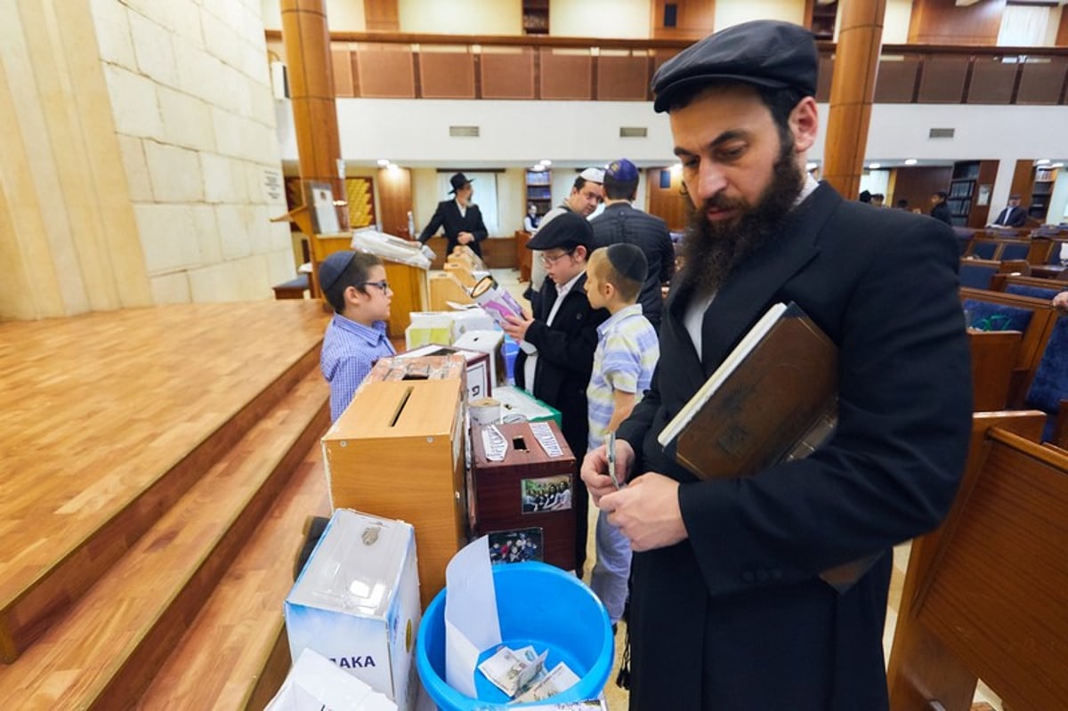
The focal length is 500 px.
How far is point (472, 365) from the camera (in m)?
1.893
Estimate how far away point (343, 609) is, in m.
0.917
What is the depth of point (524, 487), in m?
1.320
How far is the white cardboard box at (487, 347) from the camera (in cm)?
230.1
